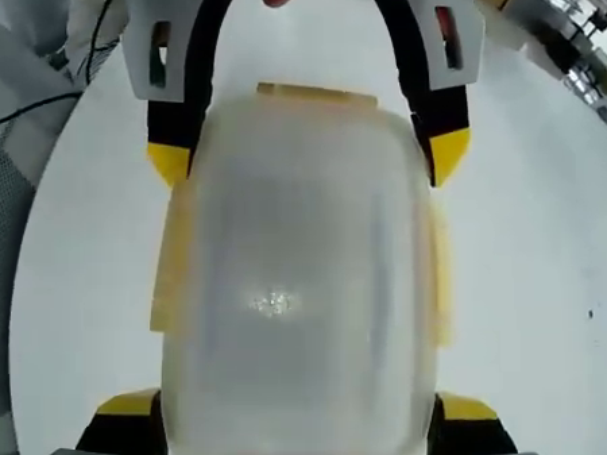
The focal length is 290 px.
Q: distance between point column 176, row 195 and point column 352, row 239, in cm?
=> roughly 8.0 centimetres
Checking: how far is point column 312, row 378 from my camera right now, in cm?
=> roughly 9.7 centimetres
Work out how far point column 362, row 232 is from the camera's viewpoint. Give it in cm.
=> roughly 11.8 centimetres
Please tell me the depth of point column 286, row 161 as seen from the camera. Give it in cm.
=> roughly 12.5 centimetres
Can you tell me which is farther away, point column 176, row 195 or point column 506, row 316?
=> point column 506, row 316
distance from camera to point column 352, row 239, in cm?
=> roughly 11.7 centimetres
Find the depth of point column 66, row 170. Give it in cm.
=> roughly 18.9 centimetres
